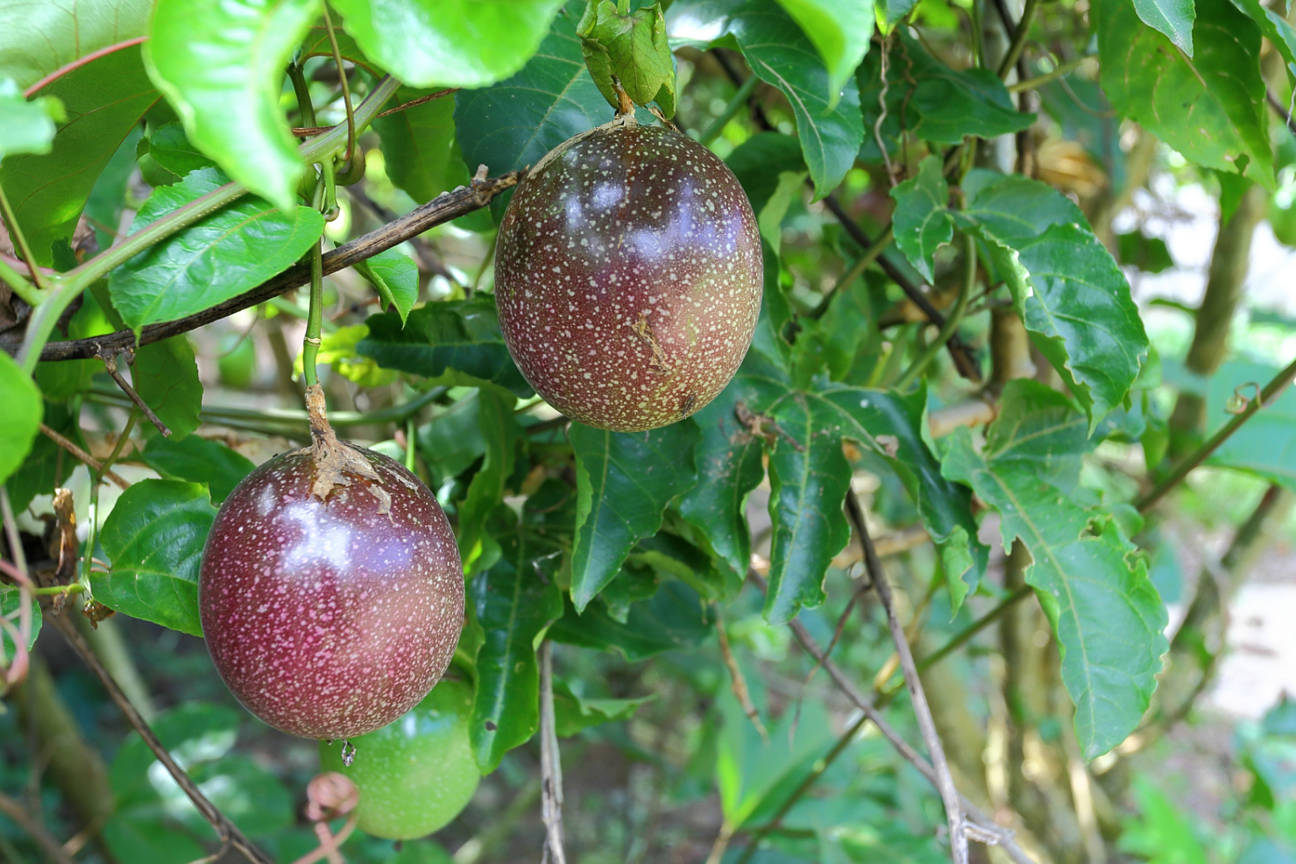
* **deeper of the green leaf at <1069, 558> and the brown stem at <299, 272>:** The green leaf.
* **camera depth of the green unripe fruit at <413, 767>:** 37.3 cm.
